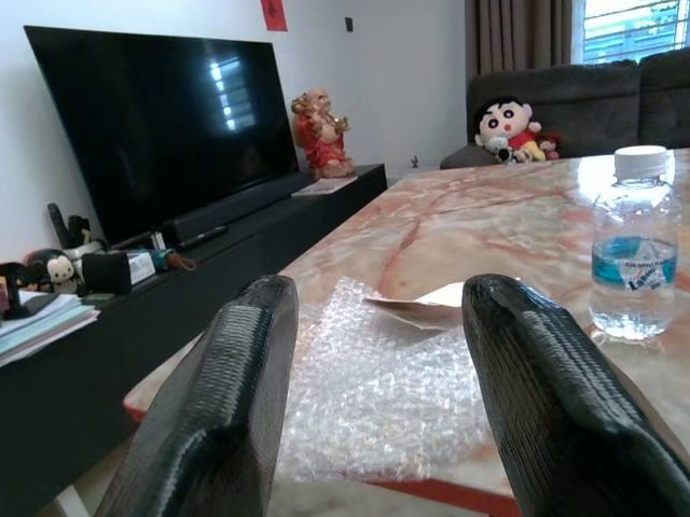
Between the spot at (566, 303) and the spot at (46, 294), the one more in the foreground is the spot at (566, 303).
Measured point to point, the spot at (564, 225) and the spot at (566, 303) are 0.212 meters apart.
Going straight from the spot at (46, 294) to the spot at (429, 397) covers 1.016 meters.
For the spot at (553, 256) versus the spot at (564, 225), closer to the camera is the spot at (553, 256).
